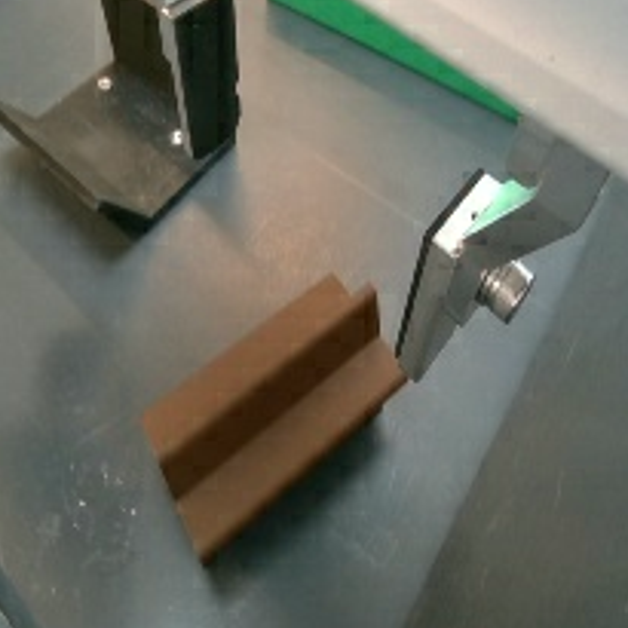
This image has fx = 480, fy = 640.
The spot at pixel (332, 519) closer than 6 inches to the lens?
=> no
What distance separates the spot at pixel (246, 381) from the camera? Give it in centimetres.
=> approx. 18 centimetres
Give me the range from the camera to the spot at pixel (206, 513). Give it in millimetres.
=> approx. 172 millimetres
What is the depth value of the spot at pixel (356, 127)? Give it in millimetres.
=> approx. 332 millimetres
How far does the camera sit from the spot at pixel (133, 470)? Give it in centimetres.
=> approx. 21 centimetres
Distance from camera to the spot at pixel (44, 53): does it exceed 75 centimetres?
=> no
